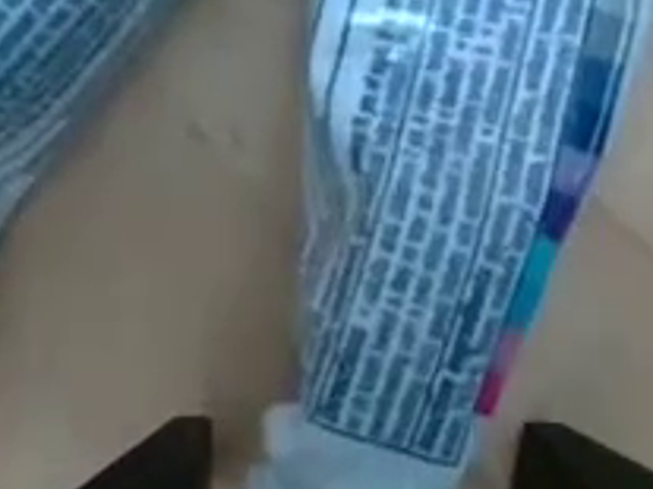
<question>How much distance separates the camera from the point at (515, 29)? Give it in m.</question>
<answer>0.084</answer>
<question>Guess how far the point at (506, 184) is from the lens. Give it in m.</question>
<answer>0.086</answer>
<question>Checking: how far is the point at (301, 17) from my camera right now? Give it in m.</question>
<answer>0.102</answer>
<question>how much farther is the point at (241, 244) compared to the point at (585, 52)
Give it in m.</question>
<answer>0.020</answer>
